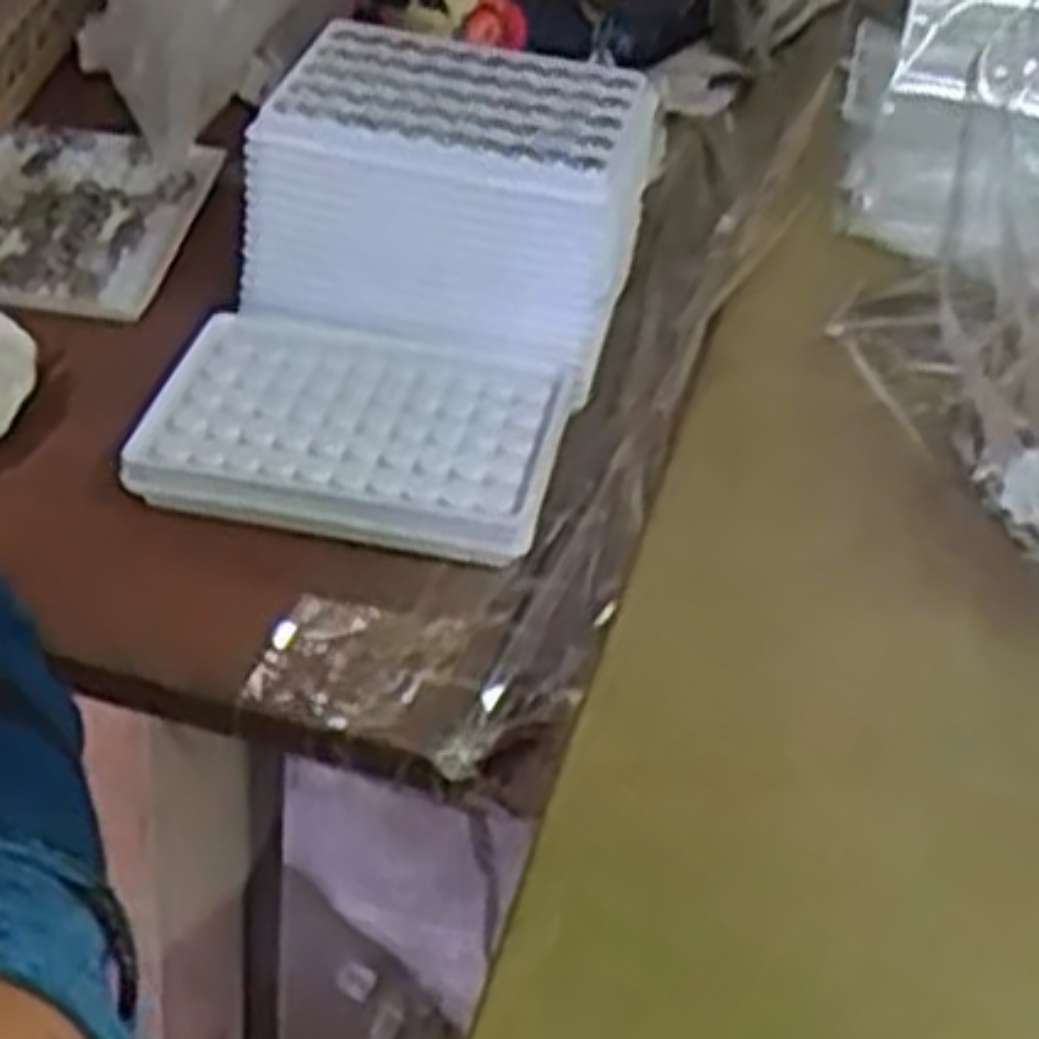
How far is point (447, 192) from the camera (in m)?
0.573
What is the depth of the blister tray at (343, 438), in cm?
56.2
